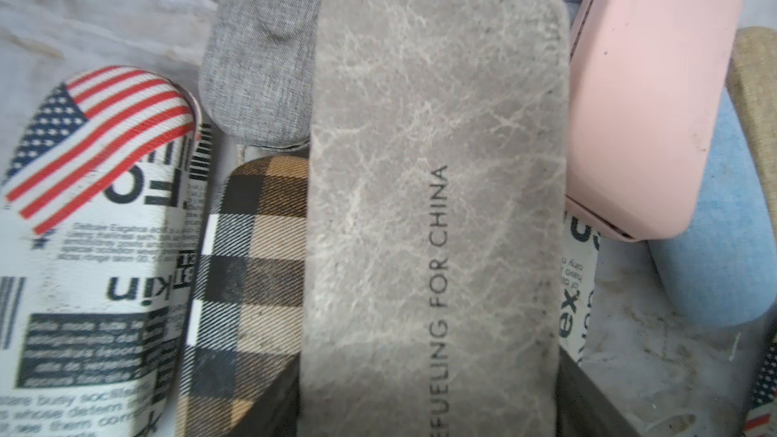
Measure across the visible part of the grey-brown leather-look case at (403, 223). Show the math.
Actual span ≈ 5.8 cm
Opposite edges: (308, 220), (560, 229)
Span in the image = sqrt((560 - 308)^2 + (229 - 220)^2) = 252 px
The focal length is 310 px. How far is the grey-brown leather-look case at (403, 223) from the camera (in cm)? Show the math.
Depth = focal length * actual span / span in the image = 310 * 5.8 / 252 = 7.1 cm
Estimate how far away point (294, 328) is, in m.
0.120
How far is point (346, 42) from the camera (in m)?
0.073
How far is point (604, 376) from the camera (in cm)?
17.4
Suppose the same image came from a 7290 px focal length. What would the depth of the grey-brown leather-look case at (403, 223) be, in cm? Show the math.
Depth = focal length * actual span / span in the image = 7290 * 5.8 / 252 = 167.8 cm
